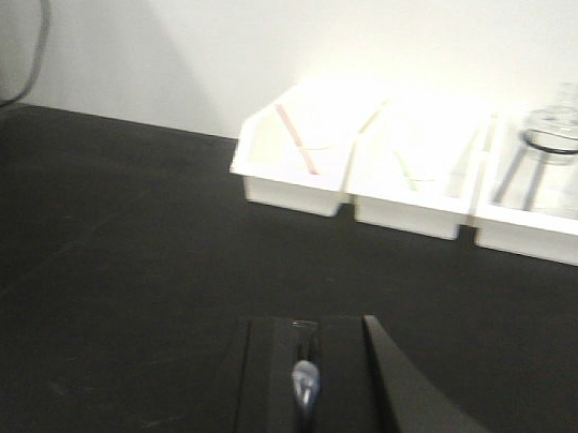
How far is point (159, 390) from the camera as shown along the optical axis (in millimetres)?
452

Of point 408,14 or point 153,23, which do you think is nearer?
point 408,14

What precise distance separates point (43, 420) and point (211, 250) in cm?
26.8

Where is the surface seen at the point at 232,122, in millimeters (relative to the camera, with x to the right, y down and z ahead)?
(-101, -167, 944)

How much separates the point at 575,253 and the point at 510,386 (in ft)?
0.739

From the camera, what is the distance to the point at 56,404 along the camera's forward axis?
439mm

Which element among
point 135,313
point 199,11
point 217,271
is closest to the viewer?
point 135,313

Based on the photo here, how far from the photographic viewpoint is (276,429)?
0.082 meters

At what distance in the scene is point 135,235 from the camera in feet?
2.199

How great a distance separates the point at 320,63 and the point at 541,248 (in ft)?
1.408

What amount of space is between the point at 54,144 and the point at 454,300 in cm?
70.9

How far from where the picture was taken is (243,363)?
0.100 m

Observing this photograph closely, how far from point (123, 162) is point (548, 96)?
64.4 cm

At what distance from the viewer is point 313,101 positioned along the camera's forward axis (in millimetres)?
852

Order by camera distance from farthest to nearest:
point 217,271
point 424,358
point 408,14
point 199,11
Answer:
point 199,11, point 408,14, point 217,271, point 424,358

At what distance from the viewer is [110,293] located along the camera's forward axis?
0.567 m

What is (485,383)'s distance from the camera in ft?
1.526

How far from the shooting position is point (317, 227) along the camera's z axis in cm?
69.0

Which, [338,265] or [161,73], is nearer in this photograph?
[338,265]

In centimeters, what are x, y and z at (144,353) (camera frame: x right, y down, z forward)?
(-13.2, 12.6, 49.1)

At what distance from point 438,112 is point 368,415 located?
2.475ft

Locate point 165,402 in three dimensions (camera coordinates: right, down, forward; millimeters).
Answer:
(-101, 154, 442)
